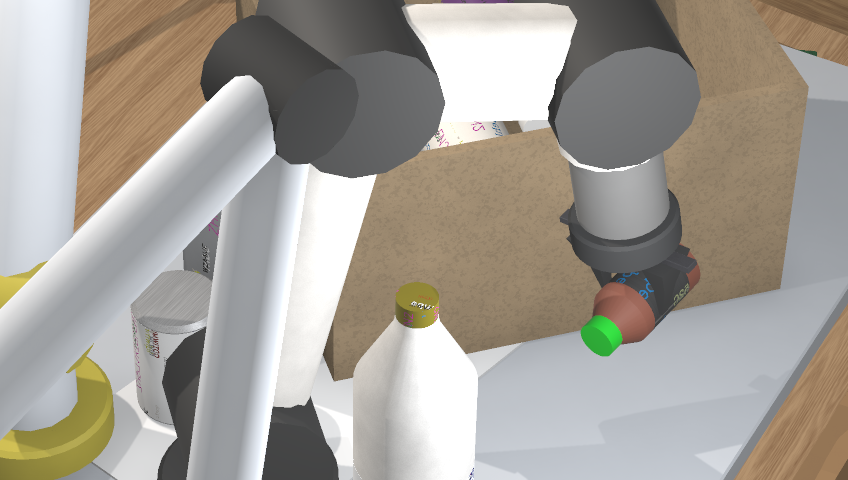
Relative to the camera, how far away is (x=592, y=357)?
2231mm

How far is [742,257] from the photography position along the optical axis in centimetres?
225.6

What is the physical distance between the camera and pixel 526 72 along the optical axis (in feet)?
6.050

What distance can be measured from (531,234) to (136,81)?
1904 millimetres

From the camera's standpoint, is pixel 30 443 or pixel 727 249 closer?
pixel 30 443

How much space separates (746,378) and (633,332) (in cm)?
21.2

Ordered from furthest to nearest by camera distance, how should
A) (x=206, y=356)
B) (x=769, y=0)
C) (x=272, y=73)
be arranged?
(x=769, y=0) → (x=206, y=356) → (x=272, y=73)

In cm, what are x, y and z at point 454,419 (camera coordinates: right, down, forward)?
(2.1, 12.5, 185.2)

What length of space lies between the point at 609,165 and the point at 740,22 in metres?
0.390

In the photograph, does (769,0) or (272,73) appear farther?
(769,0)

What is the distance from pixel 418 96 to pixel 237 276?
0.963 feet

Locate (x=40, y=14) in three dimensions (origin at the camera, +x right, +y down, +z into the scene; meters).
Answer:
(-0.277, -0.163, 1.924)

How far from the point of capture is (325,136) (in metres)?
1.498

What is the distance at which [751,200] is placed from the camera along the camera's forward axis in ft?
7.268

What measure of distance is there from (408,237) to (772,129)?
31.2cm

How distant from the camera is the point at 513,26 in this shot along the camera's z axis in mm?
1847

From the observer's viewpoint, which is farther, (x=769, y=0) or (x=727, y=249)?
(x=769, y=0)

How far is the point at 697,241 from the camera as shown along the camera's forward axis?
222.7cm

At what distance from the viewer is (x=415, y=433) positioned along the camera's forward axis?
1.848 metres

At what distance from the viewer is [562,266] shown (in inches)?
86.47

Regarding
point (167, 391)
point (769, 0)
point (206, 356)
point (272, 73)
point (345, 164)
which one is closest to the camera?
point (272, 73)

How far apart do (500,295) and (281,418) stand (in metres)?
0.296

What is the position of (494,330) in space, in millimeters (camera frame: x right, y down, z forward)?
(59, 75, 2220)
